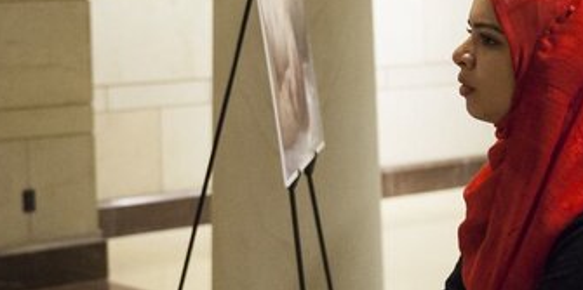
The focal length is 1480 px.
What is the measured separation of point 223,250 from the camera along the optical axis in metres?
6.57

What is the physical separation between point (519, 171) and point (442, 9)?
10.4 m

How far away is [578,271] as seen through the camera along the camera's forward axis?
2.37 m

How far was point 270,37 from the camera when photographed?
171 inches

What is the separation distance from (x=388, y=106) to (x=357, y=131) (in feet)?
19.4

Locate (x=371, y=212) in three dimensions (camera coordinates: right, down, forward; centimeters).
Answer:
(36, 30, 664)

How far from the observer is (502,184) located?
2503 mm

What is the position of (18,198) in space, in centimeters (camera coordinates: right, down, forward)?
(-161, 32, 874)

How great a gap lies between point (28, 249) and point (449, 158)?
513cm

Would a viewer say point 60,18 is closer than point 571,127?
No

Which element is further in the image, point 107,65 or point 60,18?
point 107,65

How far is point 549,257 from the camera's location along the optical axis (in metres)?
2.42

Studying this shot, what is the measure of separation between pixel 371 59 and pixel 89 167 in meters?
2.98

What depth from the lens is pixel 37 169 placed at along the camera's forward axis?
8802 mm

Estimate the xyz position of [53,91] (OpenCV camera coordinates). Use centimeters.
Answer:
(-141, -32, 880)

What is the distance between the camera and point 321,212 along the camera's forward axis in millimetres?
6428

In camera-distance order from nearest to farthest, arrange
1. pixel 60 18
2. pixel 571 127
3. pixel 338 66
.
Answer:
pixel 571 127 → pixel 338 66 → pixel 60 18

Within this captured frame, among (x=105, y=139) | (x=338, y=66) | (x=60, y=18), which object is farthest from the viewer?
(x=105, y=139)

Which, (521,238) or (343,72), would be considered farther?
(343,72)

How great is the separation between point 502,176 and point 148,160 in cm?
842

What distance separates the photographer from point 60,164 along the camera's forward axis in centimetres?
890

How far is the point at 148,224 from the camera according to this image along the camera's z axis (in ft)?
35.1

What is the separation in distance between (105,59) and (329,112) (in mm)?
4419
